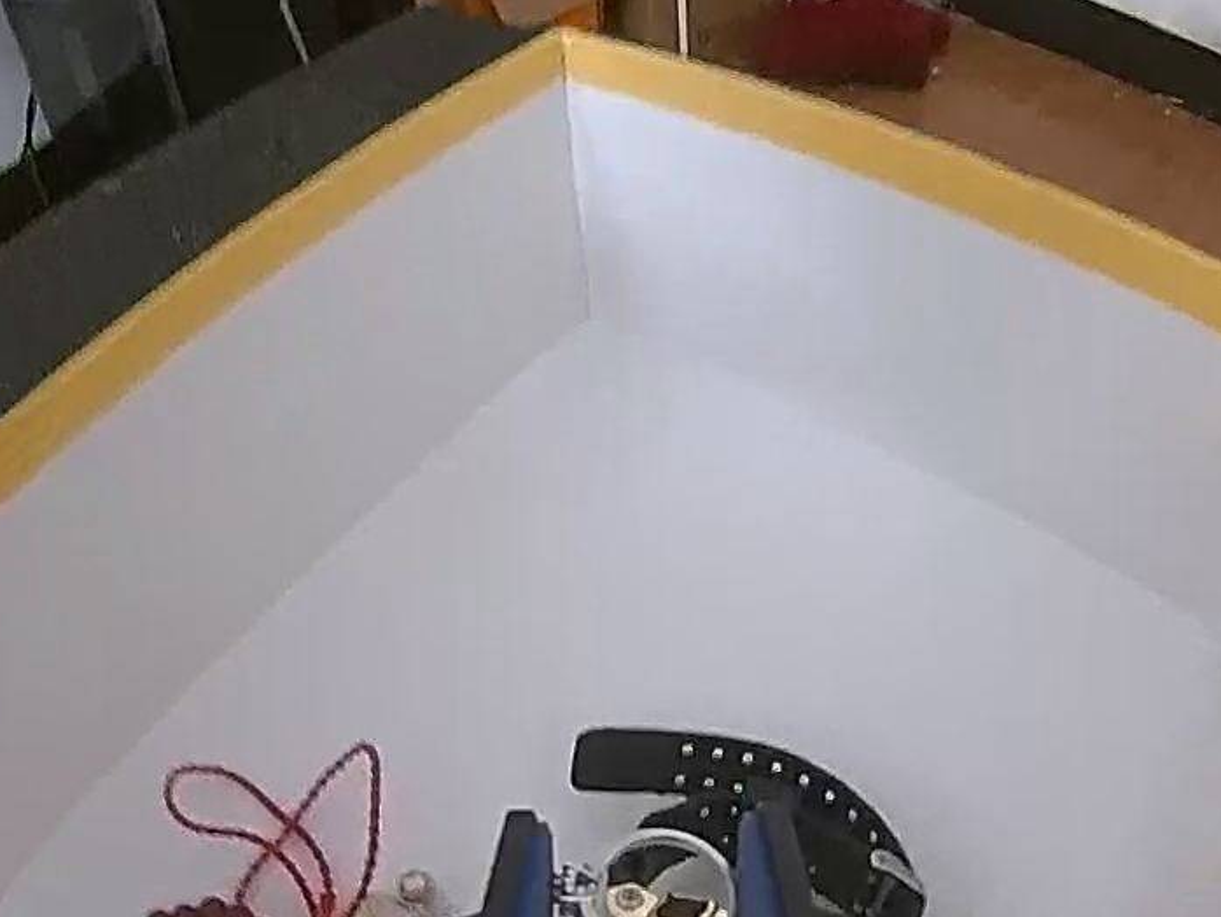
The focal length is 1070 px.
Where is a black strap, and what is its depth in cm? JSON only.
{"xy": [863, 870], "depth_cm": 21.4}
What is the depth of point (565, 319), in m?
0.34
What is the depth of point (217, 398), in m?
0.23
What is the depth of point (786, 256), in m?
0.28
